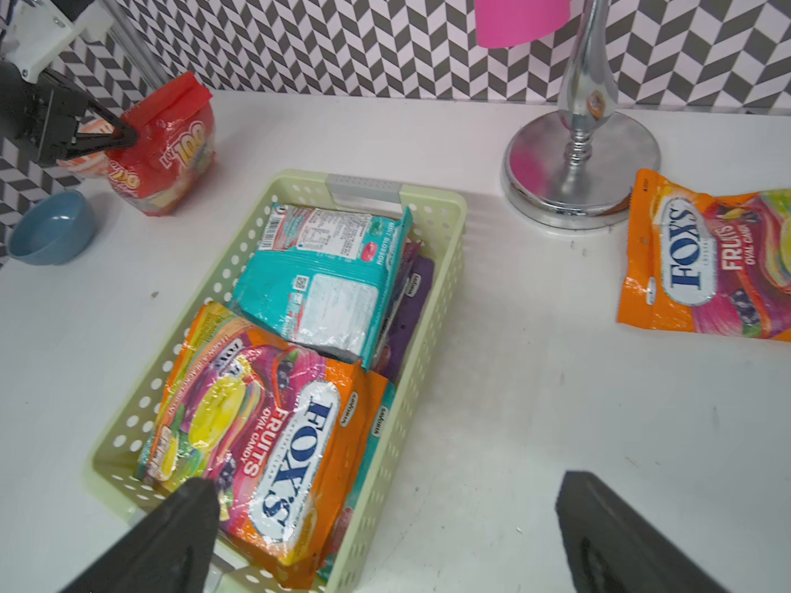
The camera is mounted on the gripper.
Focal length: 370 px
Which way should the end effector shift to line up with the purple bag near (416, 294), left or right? right
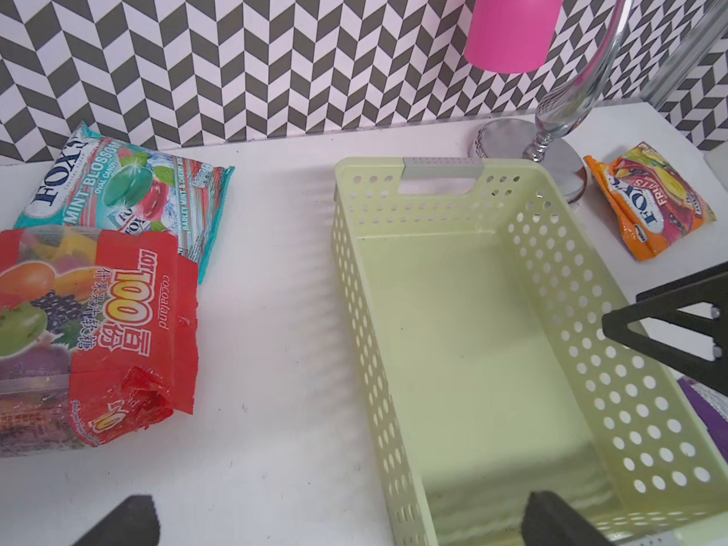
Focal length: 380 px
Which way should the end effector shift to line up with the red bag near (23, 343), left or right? left
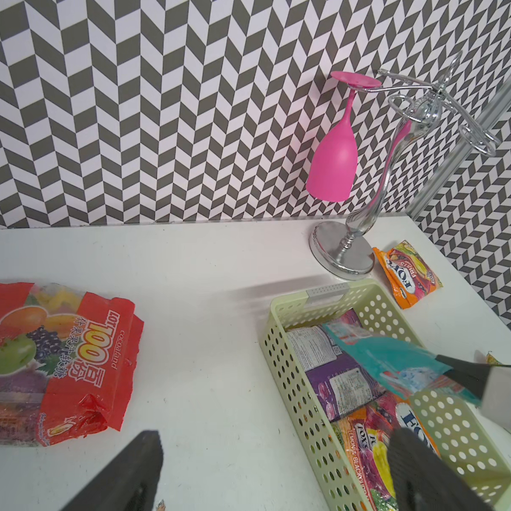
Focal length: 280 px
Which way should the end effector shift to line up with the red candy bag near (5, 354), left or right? left
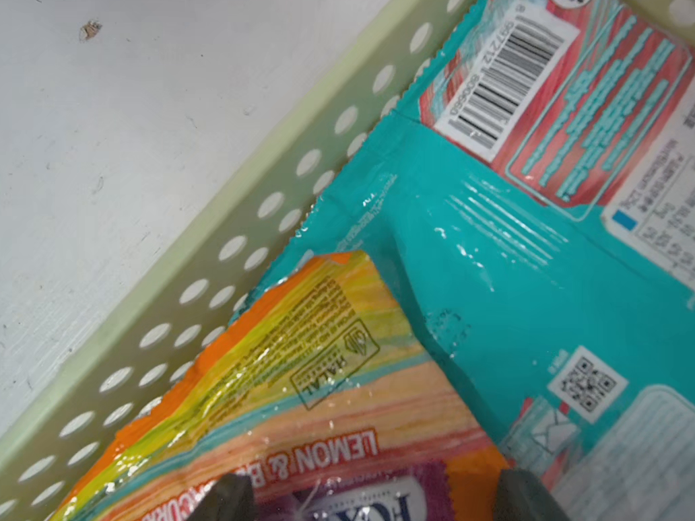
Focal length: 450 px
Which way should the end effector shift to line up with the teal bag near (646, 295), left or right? right
